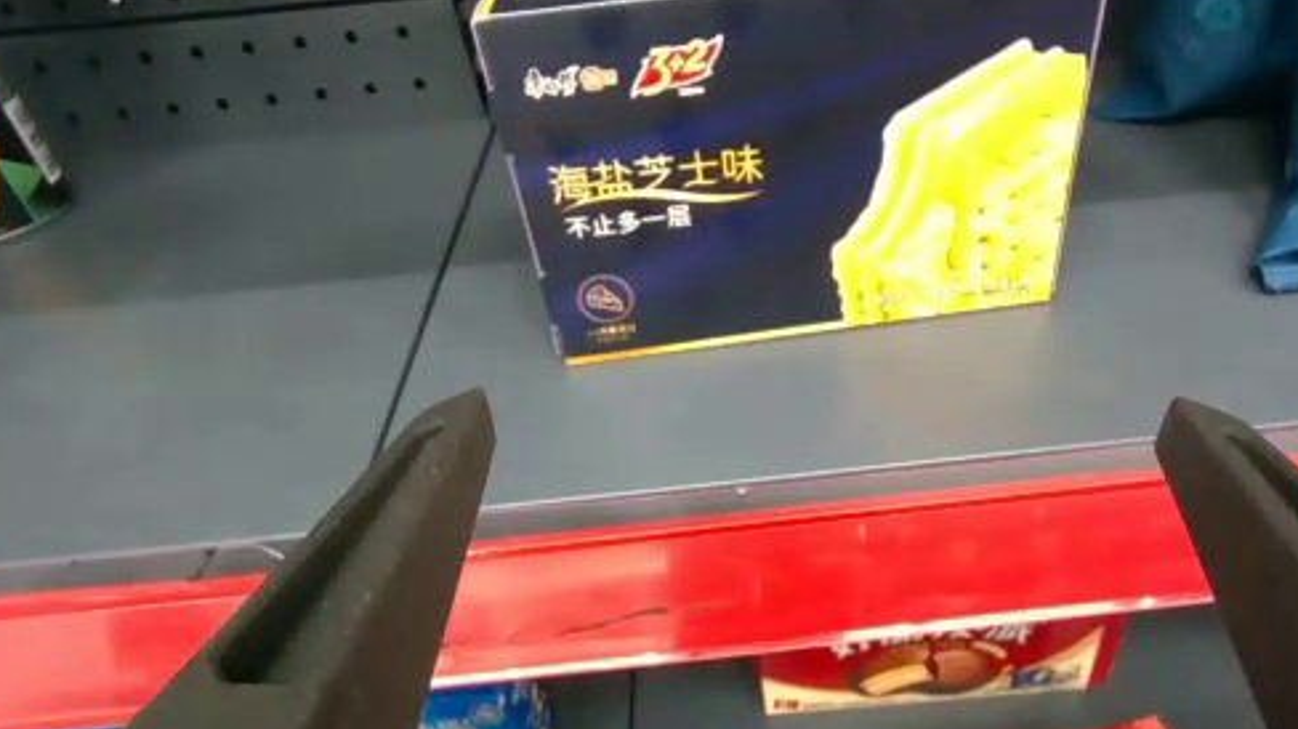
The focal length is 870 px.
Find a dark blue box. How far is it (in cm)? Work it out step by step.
Position in the image: (788, 155)
Edges: (512, 167), (1075, 167)
Apparent size = 1075 - 512 = 563 px
Real size ~ 17.1 cm
Distance from the camera = focal length * real size / apparent size = 870 * 17.1 / 563 = 26.4 cm
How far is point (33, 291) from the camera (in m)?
0.339
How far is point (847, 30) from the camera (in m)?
0.243
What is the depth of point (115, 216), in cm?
38.5
